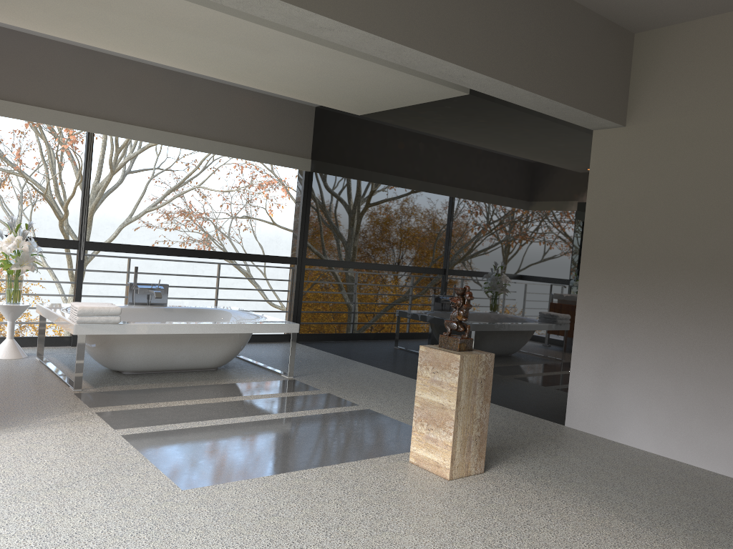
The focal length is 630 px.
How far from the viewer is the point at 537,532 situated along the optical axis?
2914 millimetres

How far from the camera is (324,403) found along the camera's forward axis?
5.00 meters

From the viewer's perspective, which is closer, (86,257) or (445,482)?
(445,482)

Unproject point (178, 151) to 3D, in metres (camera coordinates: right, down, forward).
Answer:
(-2.62, -1.64, 8.87)

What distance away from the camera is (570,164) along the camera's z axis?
506cm

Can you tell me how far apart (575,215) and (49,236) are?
6013 mm

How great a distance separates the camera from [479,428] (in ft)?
11.9

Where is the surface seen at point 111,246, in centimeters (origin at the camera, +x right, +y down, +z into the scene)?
(-267, -23, 664)

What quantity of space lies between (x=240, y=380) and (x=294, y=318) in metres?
2.54

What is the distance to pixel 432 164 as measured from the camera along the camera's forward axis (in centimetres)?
629

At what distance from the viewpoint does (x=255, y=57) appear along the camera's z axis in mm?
5387

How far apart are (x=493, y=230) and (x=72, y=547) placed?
4177mm

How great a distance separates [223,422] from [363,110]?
13.3 feet

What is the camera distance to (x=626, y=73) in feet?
15.3

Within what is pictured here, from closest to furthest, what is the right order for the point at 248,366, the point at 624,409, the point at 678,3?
the point at 678,3 < the point at 624,409 < the point at 248,366

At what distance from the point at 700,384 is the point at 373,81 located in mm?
3661

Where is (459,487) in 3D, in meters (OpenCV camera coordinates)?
(0.50, 1.18, 3.40)

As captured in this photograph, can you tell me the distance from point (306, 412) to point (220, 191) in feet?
50.5

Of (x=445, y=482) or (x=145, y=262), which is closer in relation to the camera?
(x=445, y=482)

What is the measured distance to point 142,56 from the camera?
5669mm

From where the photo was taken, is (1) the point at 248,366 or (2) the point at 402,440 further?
(1) the point at 248,366

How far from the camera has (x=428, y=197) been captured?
20.7ft

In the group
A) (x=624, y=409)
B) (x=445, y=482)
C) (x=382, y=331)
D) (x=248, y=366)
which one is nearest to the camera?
(x=445, y=482)
